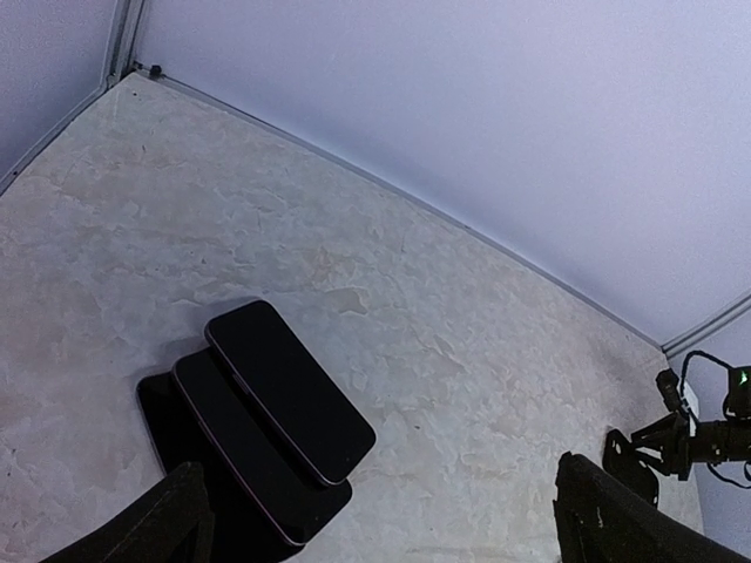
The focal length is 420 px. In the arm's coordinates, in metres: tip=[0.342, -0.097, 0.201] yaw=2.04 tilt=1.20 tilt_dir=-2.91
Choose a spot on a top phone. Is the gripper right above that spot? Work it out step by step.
Top phone: pixel (306, 409)
Where the gripper would land: (228, 525)
Offset right in the picture ≈ 0.047 m
Offset up in the picture ≈ 0.090 m
Picture right, in the arm's axes = (cos(yaw), sin(yaw)) = (cos(2.04), sin(2.04)) = (-0.452, 0.892)
Picture up, in the arm's axes = (-sin(yaw), cos(yaw)) = (-0.892, -0.452)
Move = offset right * picture right + offset up * picture up = 0.047 * (-0.452, 0.892) + 0.090 * (-0.892, -0.452) = (-0.102, 0.001) m
New position = tip + move = (0.342, -0.097) + (-0.102, 0.001) = (0.240, -0.096) m
Distance to move = sqrt((-0.102)^2 + 0.001^2) = 0.102 m
Lined up (within 0.02 m)? 0.102 >= 0.02, so no
